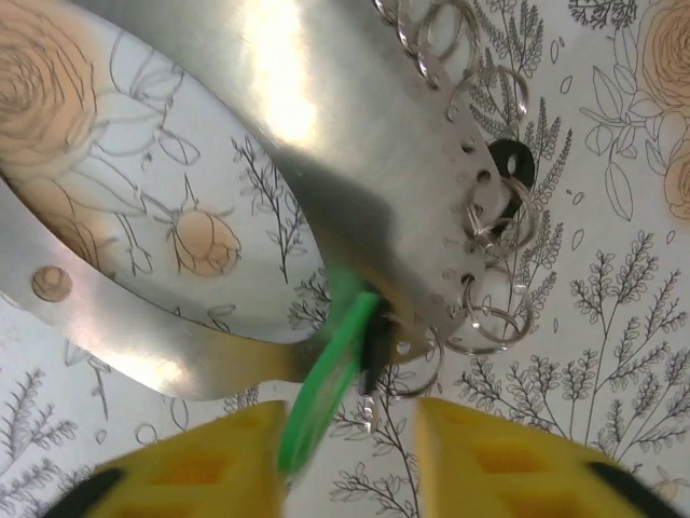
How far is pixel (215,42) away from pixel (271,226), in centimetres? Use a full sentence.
The distance separating pixel (215,42) and pixel (271,226) is roughly 4.8 centimeters.
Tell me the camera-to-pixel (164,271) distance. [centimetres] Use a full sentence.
Seen from the camera, pixel (164,271) lies at a depth of 11.2 centimeters.
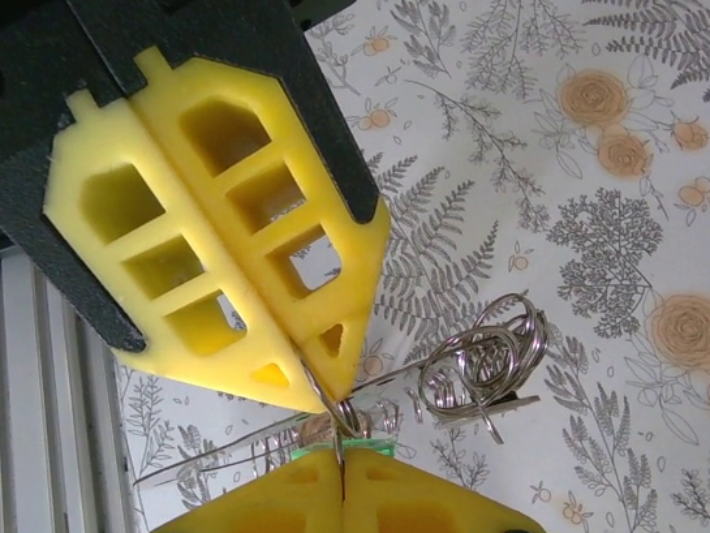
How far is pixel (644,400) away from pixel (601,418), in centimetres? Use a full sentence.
The distance separating pixel (644,400) and pixel (601,418) is roughly 2.4 centimeters.
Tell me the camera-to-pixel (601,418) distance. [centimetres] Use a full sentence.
Seen from the camera, pixel (601,418) lies at a depth of 25.6 centimeters.
